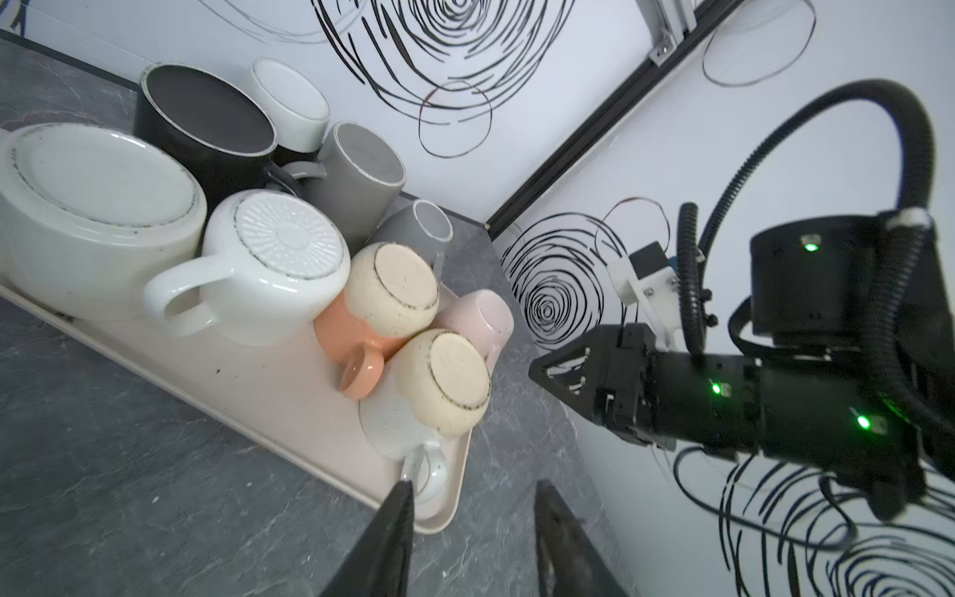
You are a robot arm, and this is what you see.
To touch the pink mug near x=480, y=321, would the camera have to travel farther than the white ribbed-base mug near x=280, y=263 is from it?
Answer: yes
From the camera's view, which side of the large white mug near x=93, y=206 should you push, left or right, to slide it away from the speckled mug near x=439, y=397?
Answer: right
From the camera's view, the space between the peach mug near x=388, y=293 and the black mug near x=206, y=114 lies on which side of the peach mug near x=388, y=293, right or left?
Answer: left
If someone named the wrong side of the large white mug near x=93, y=206 for the pink mug near x=480, y=321 from the camera's view, which side would the error say: left or right?
Answer: left
After a horizontal flip (left swapped with right), which half of the image would the white ribbed-base mug near x=280, y=263 be in, left or right?
Answer: right
Using the usual image convention with the origin at the top-left corner, which has a greater row index: the black mug near x=206, y=114 or the pink mug near x=480, y=321?
Answer: the pink mug
